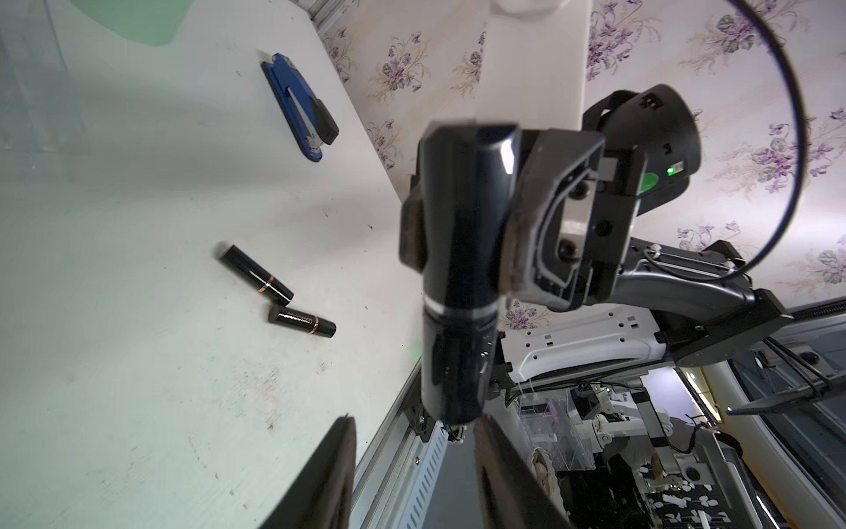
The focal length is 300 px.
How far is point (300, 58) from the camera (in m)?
0.567
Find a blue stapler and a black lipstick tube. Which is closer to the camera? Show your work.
Blue stapler: pixel (313, 125), depth ≈ 46.1 cm
Black lipstick tube: pixel (239, 261), depth ≈ 29.7 cm
Compare the depths: 29.7 < 46.1
Answer: black lipstick tube
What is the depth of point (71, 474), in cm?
17.7
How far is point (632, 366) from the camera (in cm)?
38.7
